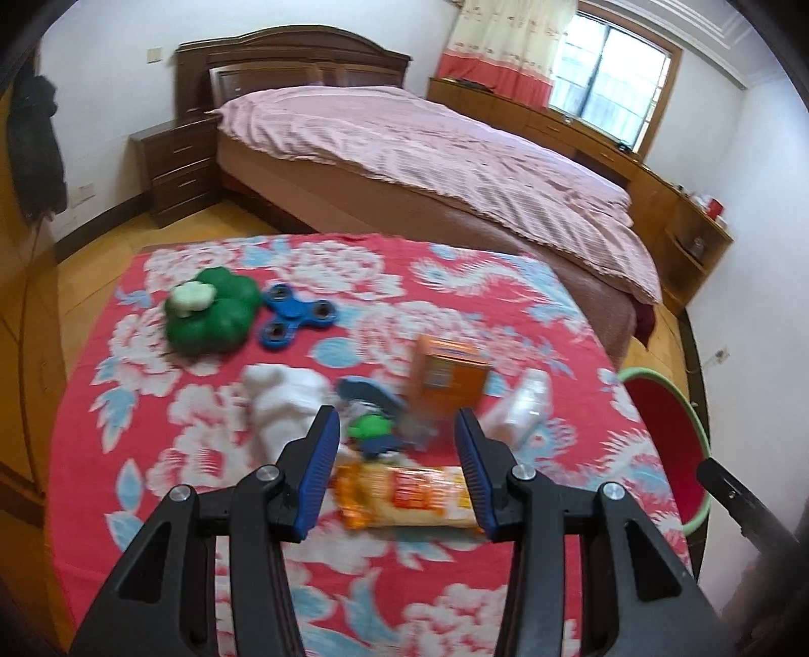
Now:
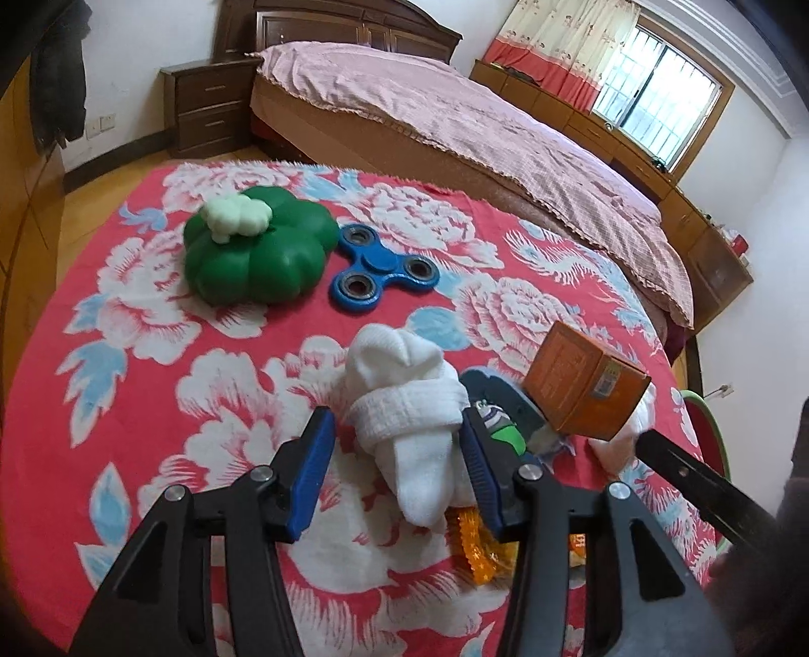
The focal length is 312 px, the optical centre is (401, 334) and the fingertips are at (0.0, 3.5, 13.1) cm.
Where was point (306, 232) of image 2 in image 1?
[237, 300]
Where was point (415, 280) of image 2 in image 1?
[318, 320]
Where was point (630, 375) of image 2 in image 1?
[466, 367]
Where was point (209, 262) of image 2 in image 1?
[178, 330]
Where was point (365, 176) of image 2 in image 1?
[295, 238]
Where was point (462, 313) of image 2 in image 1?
[357, 338]
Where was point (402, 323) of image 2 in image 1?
[307, 353]
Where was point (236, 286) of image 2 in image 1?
[197, 343]
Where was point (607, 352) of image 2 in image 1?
[434, 352]
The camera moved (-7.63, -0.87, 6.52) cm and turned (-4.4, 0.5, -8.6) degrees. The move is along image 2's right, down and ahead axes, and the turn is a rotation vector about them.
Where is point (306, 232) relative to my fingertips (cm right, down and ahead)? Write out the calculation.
Same point in image 1: (237, 300)
Lens distortion: too large to triangulate
Estimated depth ≈ 15.9 cm
Right of the camera ≈ -5.2 cm
Down from the camera ≈ -5.6 cm
From the fingertips = (right, down, depth) - fingertips = (-5.2, -5.6, 15.9) - (0.0, 3.5, 13.1) = (-5.2, -9.1, 2.8) cm
Between the fingers? no
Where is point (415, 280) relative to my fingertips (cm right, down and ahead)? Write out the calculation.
Same point in image 1: (318, 320)
Lens distortion: small
Corrected for the turn = (318, 320) rotated by (4.4, -0.5, 8.6) degrees = (319, 283)
Disparity in x = 319 - 415 = -96 px
Pixels from centre = 319 - 401 = -82 px
Depth = (focal length * move right - pixels from centre * move ahead) / disparity = (312 * (-7.63) - (-82) * 6.52) / (-96) = (-2380.56 - (-534.64)) / (-96) = -1845.92 / (-96) = 19.2 cm
Right of the camera = (x - centre x) * depth / focal length = (415 - 401) * 19.2 / 312 = 0.9 cm
Down from the camera = (y - centre y) * depth / focal length = (280 - 334) * 19.2 / 312 = -3.3 cm
From the fingertips = (right, down, depth) - fingertips = (0.9, -3.3, 19.2) - (0.0, 3.5, 13.1) = (0.9, -6.8, 6.1) cm
Between the fingers? no
